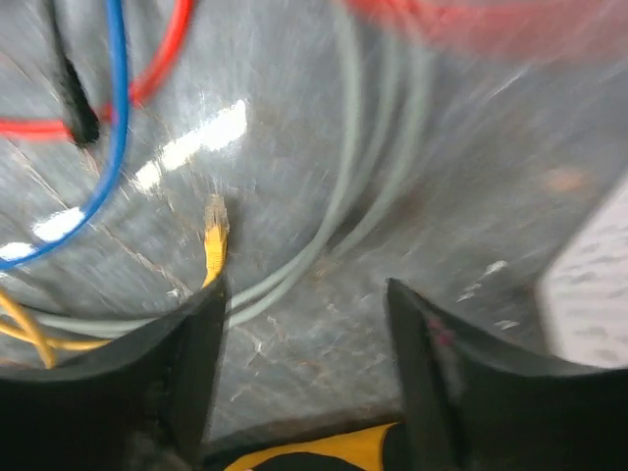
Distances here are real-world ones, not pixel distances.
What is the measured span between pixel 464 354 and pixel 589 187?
0.173 meters

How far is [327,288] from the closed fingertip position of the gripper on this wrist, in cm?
8.3

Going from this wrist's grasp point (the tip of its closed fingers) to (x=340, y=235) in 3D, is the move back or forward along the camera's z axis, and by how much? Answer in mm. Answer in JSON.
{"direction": "forward", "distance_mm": 64}

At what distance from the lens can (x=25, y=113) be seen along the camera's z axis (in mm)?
181

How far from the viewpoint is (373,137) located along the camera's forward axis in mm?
187

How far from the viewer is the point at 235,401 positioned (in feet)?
0.924

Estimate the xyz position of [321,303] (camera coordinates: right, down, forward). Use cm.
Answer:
(0.6, 4.1, 23.6)

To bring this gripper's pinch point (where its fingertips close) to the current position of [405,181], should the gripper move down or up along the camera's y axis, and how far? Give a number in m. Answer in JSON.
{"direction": "up", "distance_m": 0.049}

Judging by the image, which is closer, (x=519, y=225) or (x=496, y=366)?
(x=496, y=366)

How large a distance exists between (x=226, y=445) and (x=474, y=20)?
33.1cm

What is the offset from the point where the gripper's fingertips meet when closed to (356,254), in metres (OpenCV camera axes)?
(0.027, -0.010, 0.070)

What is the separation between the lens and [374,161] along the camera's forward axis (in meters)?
0.193

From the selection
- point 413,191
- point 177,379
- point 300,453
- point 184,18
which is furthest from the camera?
point 300,453

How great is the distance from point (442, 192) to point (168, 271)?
0.161m

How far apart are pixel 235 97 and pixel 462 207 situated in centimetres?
12.9

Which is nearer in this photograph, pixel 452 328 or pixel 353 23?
pixel 452 328

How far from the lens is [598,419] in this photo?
0.045 meters

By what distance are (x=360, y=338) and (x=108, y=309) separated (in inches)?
6.34

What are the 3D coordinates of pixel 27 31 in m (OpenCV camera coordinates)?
(-0.123, -0.088, 0.164)

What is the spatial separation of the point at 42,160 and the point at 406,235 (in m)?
0.194

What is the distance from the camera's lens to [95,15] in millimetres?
161

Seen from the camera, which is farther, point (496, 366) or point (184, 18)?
point (184, 18)

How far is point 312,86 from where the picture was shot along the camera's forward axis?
0.575 feet

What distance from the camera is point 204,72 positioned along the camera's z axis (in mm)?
172

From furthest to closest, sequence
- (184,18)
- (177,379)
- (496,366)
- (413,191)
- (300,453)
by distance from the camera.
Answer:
(300,453) → (413,191) → (184,18) → (177,379) → (496,366)

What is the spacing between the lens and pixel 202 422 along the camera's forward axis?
11.2cm

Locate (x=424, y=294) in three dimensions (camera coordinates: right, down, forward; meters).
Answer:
(0.068, 0.036, 0.233)
